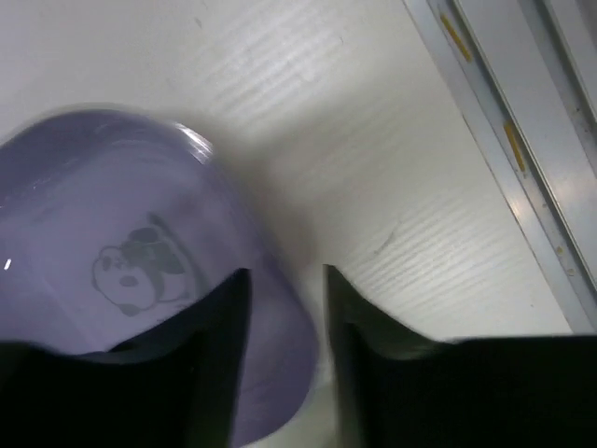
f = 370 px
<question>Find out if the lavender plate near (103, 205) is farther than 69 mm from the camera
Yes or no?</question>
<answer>yes</answer>
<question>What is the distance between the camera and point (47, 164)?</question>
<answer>about 145 mm</answer>
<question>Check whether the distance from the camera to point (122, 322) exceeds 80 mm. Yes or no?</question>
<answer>yes</answer>
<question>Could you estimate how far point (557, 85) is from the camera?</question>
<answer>about 150 mm</answer>
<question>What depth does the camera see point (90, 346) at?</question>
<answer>about 168 mm</answer>
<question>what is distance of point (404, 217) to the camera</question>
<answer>about 164 mm</answer>
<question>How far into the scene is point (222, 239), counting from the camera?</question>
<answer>about 154 mm</answer>
